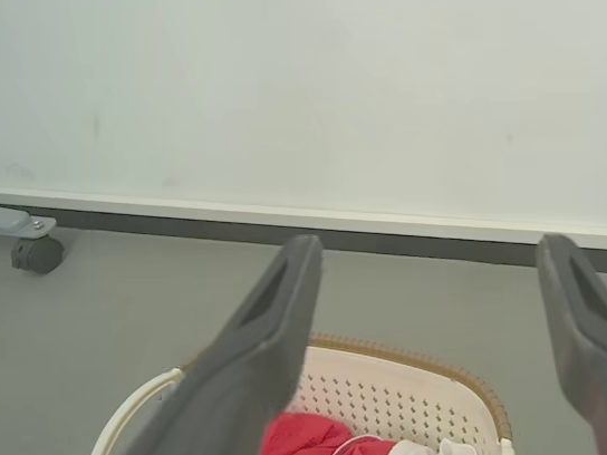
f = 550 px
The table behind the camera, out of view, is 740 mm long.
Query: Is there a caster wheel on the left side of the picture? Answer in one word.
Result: Yes
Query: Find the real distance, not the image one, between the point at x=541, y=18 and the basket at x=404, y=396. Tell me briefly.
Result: ~0.391 metres
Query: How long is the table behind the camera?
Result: The table behind the camera is 740 mm long.
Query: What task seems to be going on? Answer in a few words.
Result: Handling laundry in a basket
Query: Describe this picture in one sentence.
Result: Two grey gripper fingers are held above a cream basket with red and white cloth in it, on a grey floor in front of a white wall.
